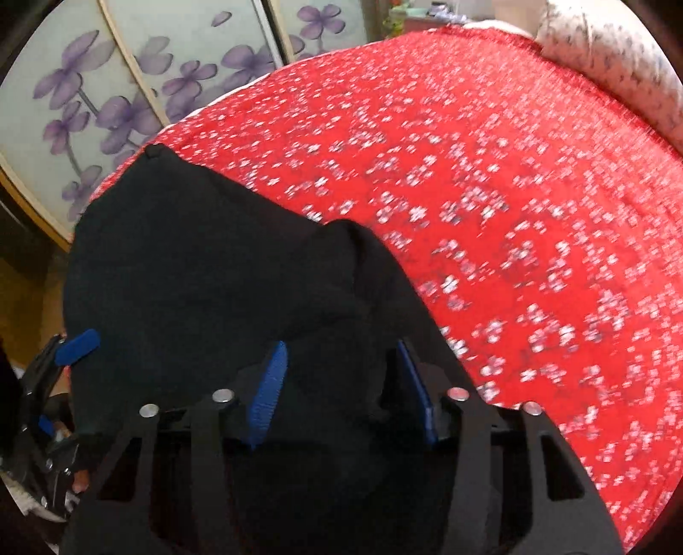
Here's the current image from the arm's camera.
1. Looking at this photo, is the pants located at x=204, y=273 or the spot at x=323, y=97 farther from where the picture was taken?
the spot at x=323, y=97
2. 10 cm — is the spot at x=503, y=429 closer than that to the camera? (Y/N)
Y
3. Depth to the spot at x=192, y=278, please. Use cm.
roughly 14.1 cm
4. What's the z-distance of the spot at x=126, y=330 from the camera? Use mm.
roughly 124 mm
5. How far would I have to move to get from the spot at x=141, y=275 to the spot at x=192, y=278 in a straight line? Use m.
roughly 0.050 m
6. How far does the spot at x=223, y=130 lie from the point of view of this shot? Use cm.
roughly 26.0 cm
